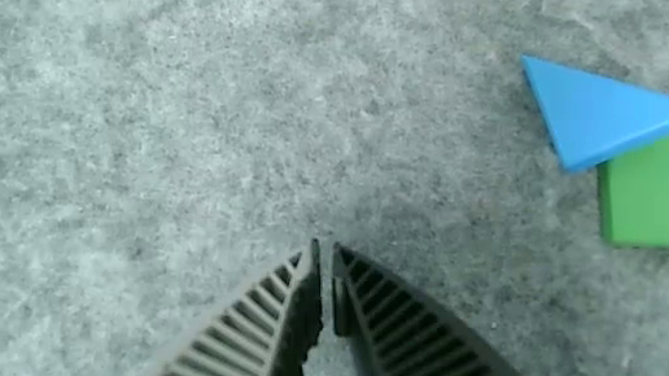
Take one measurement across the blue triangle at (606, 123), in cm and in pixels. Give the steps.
Actual size: about 2.0 cm
Opposite edges: (595, 163), (618, 81)
Size in pixels = sqrt((618 - 595)^2 + (163 - 81)^2) = 85 px
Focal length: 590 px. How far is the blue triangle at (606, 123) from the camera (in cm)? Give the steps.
Distance = focal length * actual size / size in pixels = 590 * 2.0 / 85 = 13.9 cm
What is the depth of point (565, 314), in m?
0.139
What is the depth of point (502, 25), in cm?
15.5
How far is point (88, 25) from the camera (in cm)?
15.6
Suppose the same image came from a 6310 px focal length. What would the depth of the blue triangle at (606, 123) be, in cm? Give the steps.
Distance = focal length * actual size / size in pixels = 6310 * 2.0 / 85 = 148.5 cm
